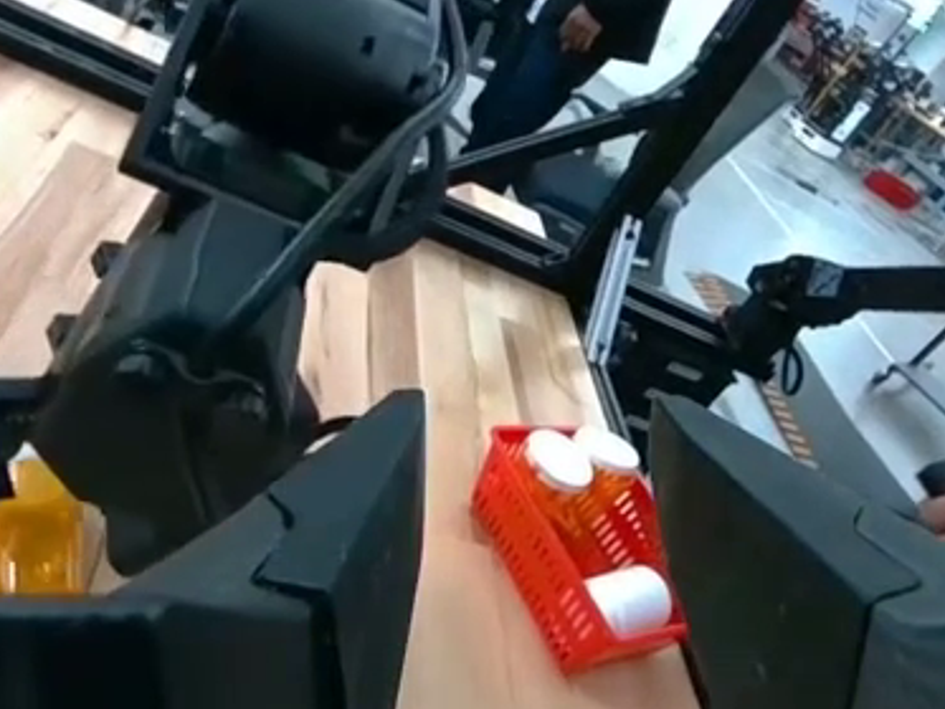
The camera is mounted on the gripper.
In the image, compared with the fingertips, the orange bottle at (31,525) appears lower.
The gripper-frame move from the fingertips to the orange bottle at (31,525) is 7.6 inches left, 5.8 inches down and 7.4 inches forward.
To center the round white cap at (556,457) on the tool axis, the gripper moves 1.5 inches right and 8.2 inches down.
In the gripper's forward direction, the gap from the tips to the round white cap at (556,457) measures 13.6 inches.
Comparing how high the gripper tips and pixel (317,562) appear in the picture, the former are higher.
